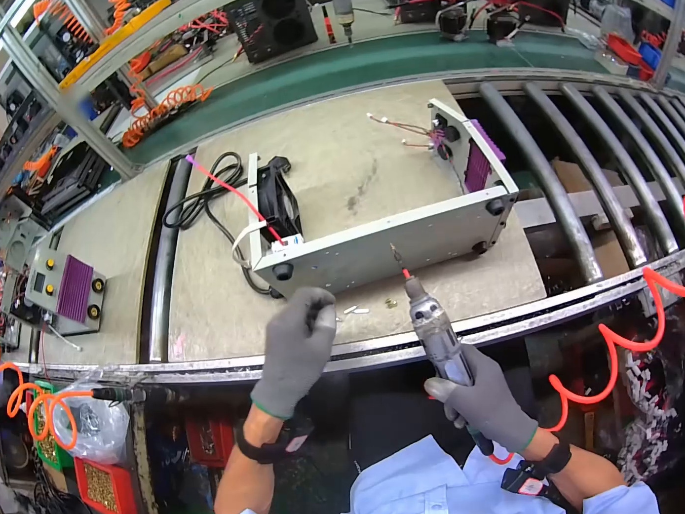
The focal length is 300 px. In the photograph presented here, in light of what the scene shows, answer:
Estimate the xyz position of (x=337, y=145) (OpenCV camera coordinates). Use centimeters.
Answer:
(-1.1, -24.5, 63.6)

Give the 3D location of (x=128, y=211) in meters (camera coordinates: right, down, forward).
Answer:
(-0.638, -0.139, 0.733)

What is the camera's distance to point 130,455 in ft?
1.344

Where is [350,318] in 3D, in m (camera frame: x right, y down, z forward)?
(0.013, 0.096, 0.465)

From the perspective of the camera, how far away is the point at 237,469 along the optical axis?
28.8cm

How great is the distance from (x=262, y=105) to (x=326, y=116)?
0.260 m

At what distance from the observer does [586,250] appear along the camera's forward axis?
0.429m

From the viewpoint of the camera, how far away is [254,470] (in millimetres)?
294

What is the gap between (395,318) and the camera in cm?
45.2

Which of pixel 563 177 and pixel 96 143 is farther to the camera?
pixel 563 177

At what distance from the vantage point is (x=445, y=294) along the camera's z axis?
1.470 ft

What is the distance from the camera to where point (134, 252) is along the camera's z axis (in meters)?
0.649

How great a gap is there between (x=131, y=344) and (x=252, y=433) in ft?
1.462

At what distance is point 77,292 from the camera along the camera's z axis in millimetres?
520

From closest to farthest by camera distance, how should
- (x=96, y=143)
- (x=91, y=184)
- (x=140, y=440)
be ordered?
(x=140, y=440)
(x=96, y=143)
(x=91, y=184)

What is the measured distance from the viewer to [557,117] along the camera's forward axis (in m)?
0.578

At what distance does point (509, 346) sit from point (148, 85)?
196.5 cm

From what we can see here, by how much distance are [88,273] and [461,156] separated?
872 millimetres

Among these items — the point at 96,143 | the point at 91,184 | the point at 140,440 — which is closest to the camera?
the point at 140,440

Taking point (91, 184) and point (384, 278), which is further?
point (91, 184)

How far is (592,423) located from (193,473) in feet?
4.673

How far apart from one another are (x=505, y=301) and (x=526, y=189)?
0.920 meters
